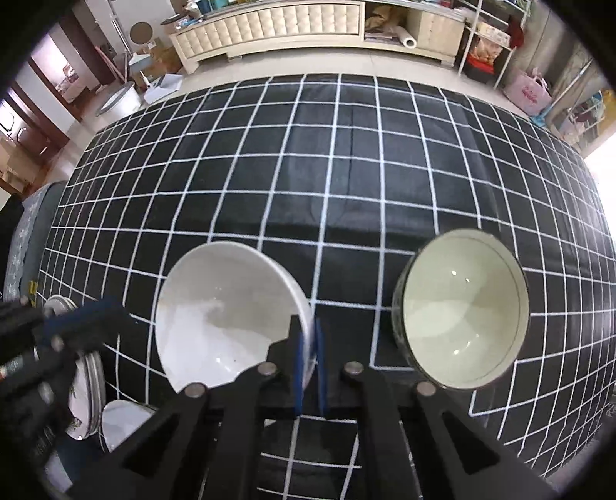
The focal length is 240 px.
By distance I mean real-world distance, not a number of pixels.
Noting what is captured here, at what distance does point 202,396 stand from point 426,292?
6.63 inches

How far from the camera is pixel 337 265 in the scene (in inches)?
7.68

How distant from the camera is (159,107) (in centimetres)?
30.4

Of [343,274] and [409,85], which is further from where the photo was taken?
[409,85]

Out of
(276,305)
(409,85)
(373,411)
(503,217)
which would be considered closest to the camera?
(373,411)

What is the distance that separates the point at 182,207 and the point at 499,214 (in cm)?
35.1

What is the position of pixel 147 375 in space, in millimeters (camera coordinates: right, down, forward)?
(-169, 119, 180)

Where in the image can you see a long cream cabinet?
[277,23]

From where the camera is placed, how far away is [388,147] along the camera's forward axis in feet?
0.74

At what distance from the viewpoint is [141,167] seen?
0.26m

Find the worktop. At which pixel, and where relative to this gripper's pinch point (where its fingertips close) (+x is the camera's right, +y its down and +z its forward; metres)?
(308,173), offset (-0.003, -0.124, 0.094)

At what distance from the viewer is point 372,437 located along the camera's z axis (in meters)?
0.05

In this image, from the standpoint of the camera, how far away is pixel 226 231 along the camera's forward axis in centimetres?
21.4

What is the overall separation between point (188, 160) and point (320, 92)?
197 millimetres

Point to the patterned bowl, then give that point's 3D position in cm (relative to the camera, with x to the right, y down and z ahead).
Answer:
(462, 307), at (13.0, 4.0, 16.8)

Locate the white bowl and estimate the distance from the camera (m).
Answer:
(227, 312), 0.154 m

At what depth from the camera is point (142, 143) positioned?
277mm

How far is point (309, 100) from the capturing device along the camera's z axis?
0.842 ft

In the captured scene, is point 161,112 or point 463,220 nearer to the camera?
point 463,220

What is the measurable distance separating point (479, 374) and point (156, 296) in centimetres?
28.7

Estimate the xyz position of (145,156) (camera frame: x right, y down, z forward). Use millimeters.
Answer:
(-248, -158, 265)
